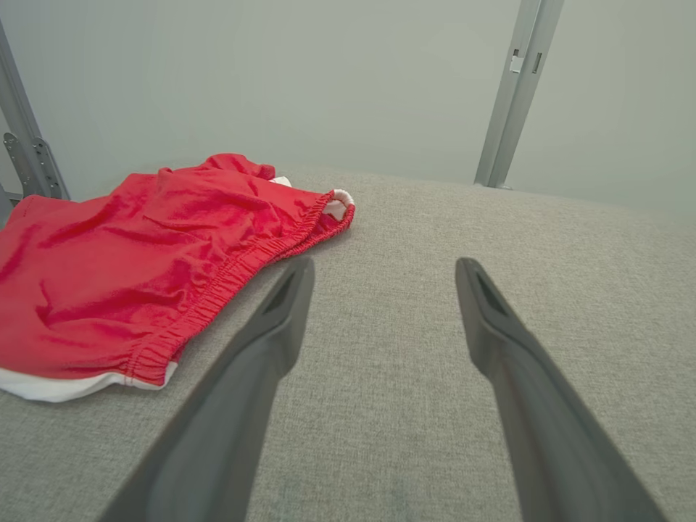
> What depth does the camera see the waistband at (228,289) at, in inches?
8.9 inches
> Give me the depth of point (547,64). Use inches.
23.7 inches
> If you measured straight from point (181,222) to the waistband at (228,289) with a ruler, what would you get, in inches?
3.4 inches
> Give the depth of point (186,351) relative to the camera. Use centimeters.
21.2 centimeters
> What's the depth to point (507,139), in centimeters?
68.9 centimeters
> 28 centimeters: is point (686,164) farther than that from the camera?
Yep
